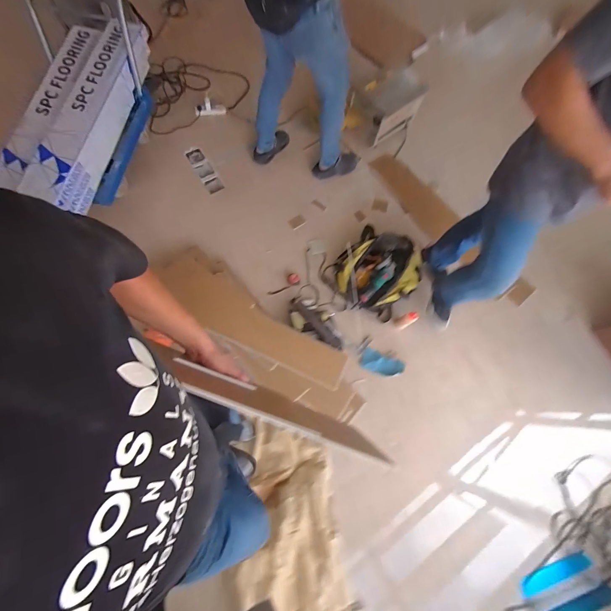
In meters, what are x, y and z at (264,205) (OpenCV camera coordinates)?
(-0.263, -0.651, 1.934)

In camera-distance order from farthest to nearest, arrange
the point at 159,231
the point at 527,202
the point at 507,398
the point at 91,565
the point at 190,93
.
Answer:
1. the point at 190,93
2. the point at 159,231
3. the point at 507,398
4. the point at 527,202
5. the point at 91,565

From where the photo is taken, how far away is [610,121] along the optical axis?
0.719m

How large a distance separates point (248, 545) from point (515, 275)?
1.214 meters

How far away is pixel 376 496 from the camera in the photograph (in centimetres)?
141.3

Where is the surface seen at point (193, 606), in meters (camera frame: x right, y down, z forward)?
(-0.447, 1.201, 1.190)

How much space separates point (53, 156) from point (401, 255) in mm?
1826

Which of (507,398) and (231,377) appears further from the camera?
(507,398)

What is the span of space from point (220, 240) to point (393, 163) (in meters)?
1.275

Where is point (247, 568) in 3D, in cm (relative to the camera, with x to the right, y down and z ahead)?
(-24.6, 111.3, 125.9)

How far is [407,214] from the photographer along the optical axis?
1.943 m

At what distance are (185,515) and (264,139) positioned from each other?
202.3 centimetres

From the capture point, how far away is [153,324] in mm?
538

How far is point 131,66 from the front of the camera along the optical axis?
1.718 m

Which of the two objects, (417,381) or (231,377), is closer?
(231,377)

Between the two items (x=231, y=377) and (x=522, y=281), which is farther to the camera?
(x=522, y=281)

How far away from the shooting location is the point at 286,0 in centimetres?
107.6

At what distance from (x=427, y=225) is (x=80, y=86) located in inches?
83.40

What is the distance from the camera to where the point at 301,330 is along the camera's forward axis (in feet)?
5.257

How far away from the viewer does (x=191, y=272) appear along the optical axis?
63.34 inches

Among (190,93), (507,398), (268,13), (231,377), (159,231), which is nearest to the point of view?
(231,377)

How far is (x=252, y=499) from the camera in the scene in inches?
33.00

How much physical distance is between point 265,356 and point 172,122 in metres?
1.805
